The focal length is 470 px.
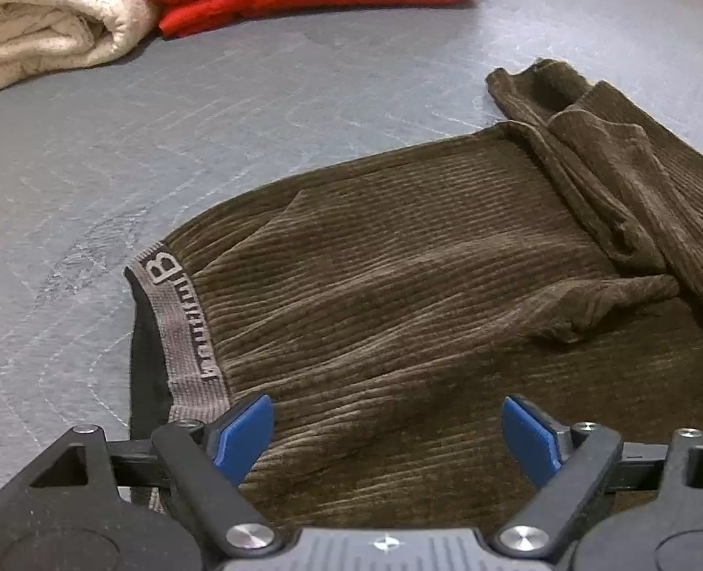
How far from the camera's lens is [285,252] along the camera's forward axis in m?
0.35

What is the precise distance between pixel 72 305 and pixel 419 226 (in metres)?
0.30

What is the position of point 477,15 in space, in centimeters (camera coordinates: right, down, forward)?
(20.1, -45.0, 66.3)

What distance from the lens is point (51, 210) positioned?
1.434 ft

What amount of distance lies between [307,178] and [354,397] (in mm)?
215

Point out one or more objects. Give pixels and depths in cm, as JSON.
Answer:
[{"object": "grey quilted mattress", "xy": [59, 170], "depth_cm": 48.0}]

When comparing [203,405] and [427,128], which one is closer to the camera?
[203,405]

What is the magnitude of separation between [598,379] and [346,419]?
0.17 meters

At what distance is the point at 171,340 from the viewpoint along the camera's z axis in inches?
11.89

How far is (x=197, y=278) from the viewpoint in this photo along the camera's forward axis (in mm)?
332

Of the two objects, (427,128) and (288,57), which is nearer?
(427,128)

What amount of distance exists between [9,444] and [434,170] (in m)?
0.44

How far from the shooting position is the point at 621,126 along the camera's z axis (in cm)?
39.5

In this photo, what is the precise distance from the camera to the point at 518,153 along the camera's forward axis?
1.383ft

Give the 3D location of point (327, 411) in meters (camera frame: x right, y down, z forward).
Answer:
(-0.014, 0.073, 0.264)

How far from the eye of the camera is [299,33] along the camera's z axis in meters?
0.64

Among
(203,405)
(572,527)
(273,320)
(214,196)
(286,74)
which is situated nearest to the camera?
(572,527)

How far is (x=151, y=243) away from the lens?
1.290 feet
